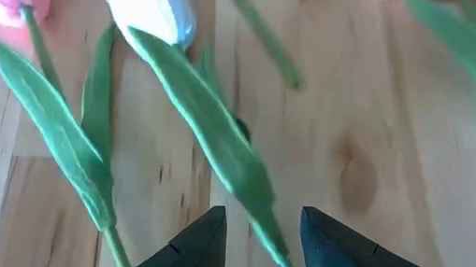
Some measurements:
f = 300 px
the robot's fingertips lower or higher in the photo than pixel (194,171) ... lower
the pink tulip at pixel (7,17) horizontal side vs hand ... left
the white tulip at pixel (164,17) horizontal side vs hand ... left
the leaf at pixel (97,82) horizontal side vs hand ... left
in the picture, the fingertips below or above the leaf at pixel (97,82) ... below
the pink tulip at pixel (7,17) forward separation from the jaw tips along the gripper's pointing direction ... 0.051 m
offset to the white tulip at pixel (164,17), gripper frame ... left: 0.040 m, then up: 0.072 m, then forward: 0.038 m
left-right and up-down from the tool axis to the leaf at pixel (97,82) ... left: 0.076 m, then up: 0.046 m
